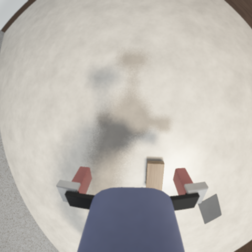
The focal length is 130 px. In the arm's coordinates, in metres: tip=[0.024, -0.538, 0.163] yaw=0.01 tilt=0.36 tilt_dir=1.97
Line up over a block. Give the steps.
Block: pixel (155, 174)
Where the gripper would land: (141, 153)
Offset right in the image ≈ 0.031 m
Offset up in the image ≈ -0.038 m
Image right, in the arm's axes = (cos(yaw), sin(yaw)) = (cos(0.01), sin(0.01)) = (1.000, 0.010)
Image up, in the arm's axes = (-sin(yaw), cos(yaw)) = (-0.010, 1.000)
Move = offset right × image right + offset up × image up = 0.031 × (1.000, 0.010) + (-0.038) × (-0.010, 1.000) = (0.031, -0.038) m
New position = tip + move = (0.024, -0.538) + (0.031, -0.038) = (0.055, -0.576) m
Distance to move = √(0.031² + (-0.038)²) = 0.049 m
Lined up already (within 0.02 m)? 0.049 ≥ 0.02, so no
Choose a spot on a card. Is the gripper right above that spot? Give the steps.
Card: pixel (210, 209)
Where the gripper would land: (141, 153)
Offset right in the image ≈ 0.185 m
Offset up in the image ≈ -0.151 m
Image right, in the arm's axes = (cos(yaw), sin(yaw)) = (cos(0.01), sin(0.01)) = (1.000, 0.010)
Image up, in the arm's axes = (-sin(yaw), cos(yaw)) = (-0.010, 1.000)
Move = offset right × image right + offset up × image up = 0.185 × (1.000, 0.010) + (-0.151) × (-0.010, 1.000) = (0.187, -0.149) m
New position = tip + move = (0.024, -0.538) + (0.187, -0.149) = (0.211, -0.687) m
Distance to move = √(0.187² + (-0.149)²) = 0.239 m
Lined up (within 0.02 m)? 0.239 ≥ 0.02, so no
